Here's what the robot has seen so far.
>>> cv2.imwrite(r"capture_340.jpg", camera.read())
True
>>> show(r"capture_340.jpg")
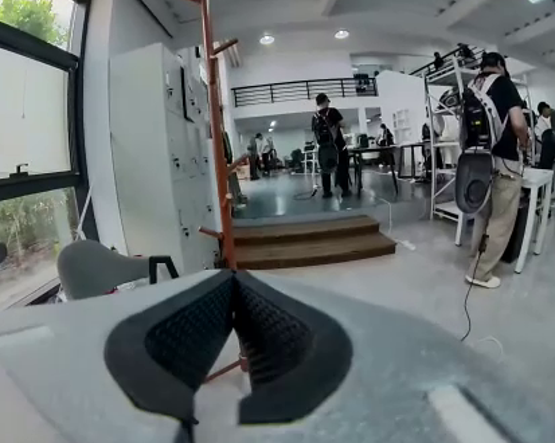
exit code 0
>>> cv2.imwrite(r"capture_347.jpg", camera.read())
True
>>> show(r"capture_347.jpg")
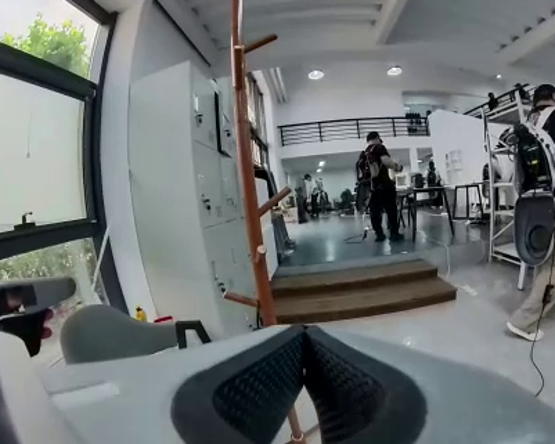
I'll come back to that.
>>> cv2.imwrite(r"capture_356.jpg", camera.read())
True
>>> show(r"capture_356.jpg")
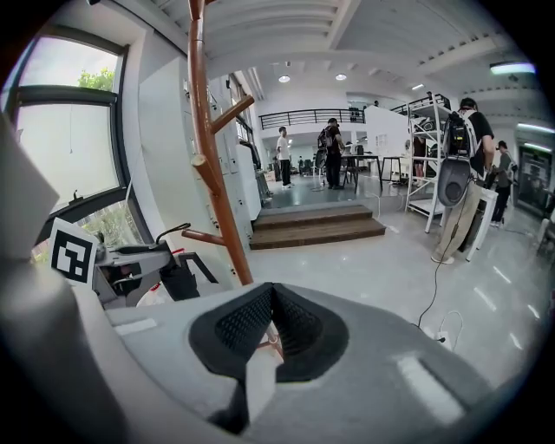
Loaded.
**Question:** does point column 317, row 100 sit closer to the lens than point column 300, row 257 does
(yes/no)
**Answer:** No

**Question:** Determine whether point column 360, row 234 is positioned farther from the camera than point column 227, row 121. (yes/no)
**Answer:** Yes

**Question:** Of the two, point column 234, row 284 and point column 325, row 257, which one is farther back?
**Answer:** Point column 325, row 257

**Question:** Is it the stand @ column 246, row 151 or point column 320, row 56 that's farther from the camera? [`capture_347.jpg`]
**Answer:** Point column 320, row 56

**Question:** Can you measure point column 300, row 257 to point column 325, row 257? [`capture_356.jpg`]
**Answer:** 0.270 m

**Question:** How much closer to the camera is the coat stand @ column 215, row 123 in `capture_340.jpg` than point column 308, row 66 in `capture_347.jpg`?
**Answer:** 4.952 m

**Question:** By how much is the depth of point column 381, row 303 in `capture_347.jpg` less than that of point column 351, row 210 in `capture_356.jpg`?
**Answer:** 0.254 m

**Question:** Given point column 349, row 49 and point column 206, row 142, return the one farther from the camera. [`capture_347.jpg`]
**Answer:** Point column 349, row 49

